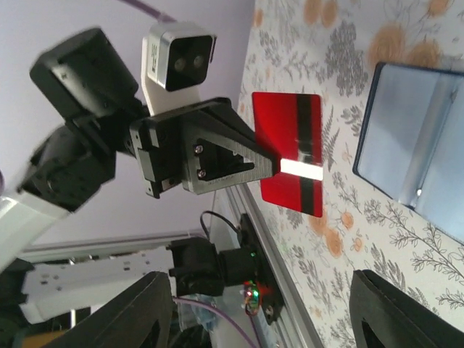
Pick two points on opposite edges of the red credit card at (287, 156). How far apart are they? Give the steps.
Real size ≈ 8.2 cm
Edges: (286, 93), (289, 208)
Apparent size = √((289 - 286)² + (208 - 93)²) = 115 px
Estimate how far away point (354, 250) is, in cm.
31.1
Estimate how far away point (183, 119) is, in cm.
23.7
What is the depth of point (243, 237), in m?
0.59
